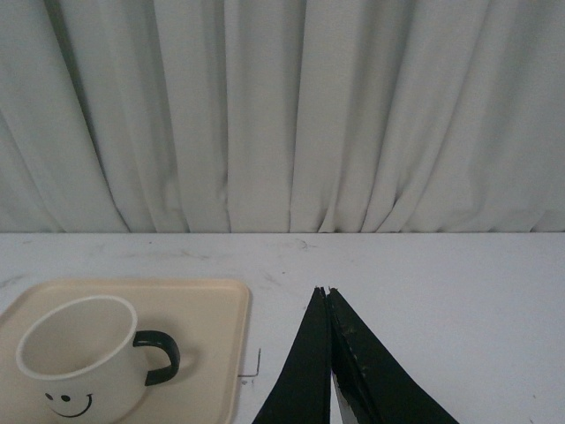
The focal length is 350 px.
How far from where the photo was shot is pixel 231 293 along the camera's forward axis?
1.589 ft

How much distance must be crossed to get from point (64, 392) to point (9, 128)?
0.395m

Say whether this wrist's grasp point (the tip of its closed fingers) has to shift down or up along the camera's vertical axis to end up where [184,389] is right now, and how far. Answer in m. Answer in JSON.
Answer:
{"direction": "down", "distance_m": 0.155}

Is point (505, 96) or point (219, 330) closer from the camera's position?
point (219, 330)

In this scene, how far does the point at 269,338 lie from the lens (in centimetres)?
41.6

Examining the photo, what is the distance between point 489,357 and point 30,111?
0.651 metres

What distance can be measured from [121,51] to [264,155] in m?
0.220

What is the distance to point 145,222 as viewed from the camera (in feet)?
1.954

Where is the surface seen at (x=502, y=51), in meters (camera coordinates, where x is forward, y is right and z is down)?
(0.436, 0.276, -0.206)

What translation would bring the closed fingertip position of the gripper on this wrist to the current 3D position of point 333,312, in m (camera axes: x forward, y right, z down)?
(-0.015, 0.004, 0.001)

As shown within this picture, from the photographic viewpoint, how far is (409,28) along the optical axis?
0.422 meters

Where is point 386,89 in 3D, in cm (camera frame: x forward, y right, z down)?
(47.4, 14.0, -17.2)

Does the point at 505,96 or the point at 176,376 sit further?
the point at 505,96

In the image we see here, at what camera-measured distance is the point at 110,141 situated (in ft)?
1.663

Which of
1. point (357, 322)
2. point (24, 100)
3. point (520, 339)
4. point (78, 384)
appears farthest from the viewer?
point (24, 100)

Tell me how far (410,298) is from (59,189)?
1.801 ft

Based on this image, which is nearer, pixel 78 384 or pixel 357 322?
pixel 357 322

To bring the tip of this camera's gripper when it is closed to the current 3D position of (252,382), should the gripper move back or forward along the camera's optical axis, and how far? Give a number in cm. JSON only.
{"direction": "forward", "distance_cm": 26.5}

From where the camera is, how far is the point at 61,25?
1.426ft

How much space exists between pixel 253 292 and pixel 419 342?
0.716 ft

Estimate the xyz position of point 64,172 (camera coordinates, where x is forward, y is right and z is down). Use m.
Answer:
(0.526, -0.330, -0.066)

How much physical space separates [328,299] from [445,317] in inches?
16.42

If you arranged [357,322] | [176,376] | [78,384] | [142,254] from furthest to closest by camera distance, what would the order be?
[142,254] > [176,376] > [78,384] > [357,322]

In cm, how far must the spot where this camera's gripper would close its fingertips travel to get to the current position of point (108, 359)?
25.8

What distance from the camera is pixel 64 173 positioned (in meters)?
0.527

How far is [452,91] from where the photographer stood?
1.469 feet

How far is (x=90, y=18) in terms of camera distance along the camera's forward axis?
42.0 cm
